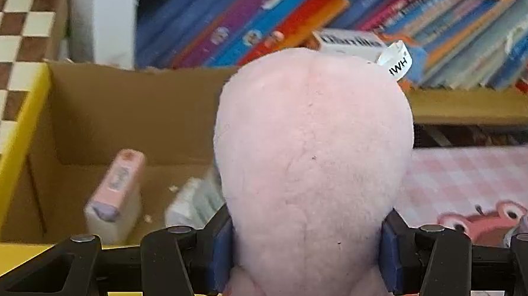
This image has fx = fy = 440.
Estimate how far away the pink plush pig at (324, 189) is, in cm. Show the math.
True size ≈ 5.2 cm
Endpoints: (222, 189), (398, 189)
Size in the image = 398 − 222 = 176 px
Distance from the camera = focal length × true size ÷ size in the image = 440 × 5.2 ÷ 176 = 13.0 cm
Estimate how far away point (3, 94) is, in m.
0.331
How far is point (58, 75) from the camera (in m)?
0.355
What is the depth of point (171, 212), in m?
0.353
